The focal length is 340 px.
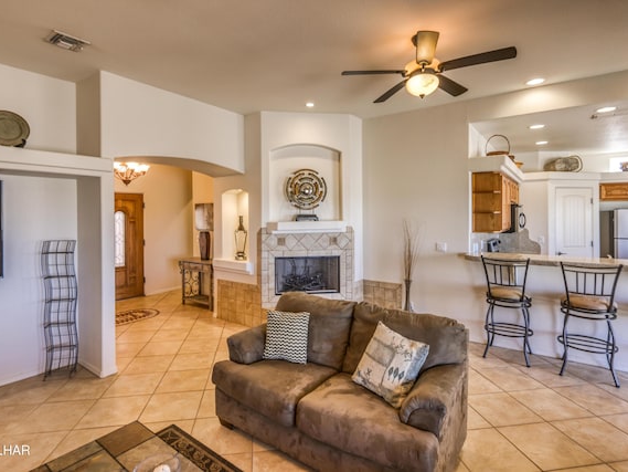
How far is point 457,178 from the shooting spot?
4.49 m

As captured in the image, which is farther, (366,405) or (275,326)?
(275,326)

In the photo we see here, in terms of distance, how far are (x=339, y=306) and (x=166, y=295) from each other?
213 inches

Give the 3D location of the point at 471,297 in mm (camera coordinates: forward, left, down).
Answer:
(4441, -2054, 808)

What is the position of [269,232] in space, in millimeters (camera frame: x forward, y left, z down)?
(4796, 640, -46)

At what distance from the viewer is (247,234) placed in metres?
5.30

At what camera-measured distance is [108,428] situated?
8.34 feet

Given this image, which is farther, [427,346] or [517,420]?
[517,420]

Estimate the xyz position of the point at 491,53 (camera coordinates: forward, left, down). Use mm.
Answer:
(2443, -1270, -1305)

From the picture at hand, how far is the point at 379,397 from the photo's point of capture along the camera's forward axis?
2157 mm

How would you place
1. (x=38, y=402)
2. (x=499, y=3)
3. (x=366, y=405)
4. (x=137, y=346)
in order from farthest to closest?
1. (x=137, y=346)
2. (x=38, y=402)
3. (x=499, y=3)
4. (x=366, y=405)

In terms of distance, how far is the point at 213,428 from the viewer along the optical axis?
256cm

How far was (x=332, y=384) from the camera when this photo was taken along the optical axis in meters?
2.34

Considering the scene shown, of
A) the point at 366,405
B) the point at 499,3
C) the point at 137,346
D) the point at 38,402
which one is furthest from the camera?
the point at 137,346

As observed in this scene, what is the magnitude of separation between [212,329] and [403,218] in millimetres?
3249

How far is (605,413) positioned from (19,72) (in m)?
6.15

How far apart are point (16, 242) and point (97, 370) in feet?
5.01

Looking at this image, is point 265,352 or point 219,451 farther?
point 265,352

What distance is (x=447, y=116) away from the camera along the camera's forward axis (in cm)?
451

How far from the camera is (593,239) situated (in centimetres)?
621

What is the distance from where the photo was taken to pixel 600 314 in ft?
10.8

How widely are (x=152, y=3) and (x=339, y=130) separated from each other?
3.07 m

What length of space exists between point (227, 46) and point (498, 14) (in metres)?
2.19
